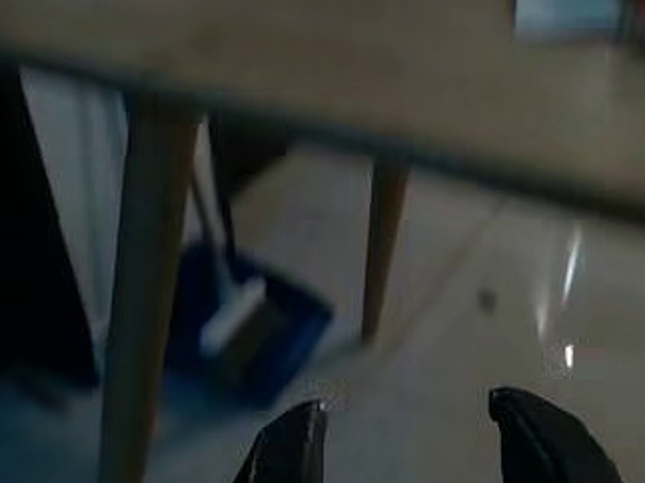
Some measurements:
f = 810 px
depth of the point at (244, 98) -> 34.6 centimetres
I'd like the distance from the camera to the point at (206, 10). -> 43.9 centimetres
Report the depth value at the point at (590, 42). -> 38.4 centimetres
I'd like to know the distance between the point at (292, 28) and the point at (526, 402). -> 32.0 centimetres
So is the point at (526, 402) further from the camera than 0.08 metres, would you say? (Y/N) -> Y
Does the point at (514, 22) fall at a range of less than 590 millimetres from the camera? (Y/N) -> Y
